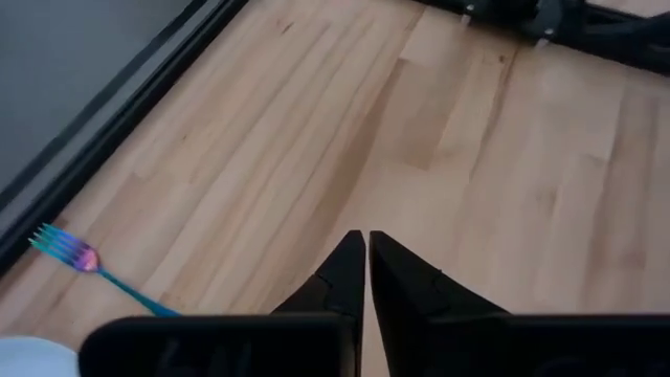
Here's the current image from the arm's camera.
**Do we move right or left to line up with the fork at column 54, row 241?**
left

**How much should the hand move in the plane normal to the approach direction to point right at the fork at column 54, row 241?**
left 30cm / down 11cm

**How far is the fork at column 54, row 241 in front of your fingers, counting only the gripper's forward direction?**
20cm

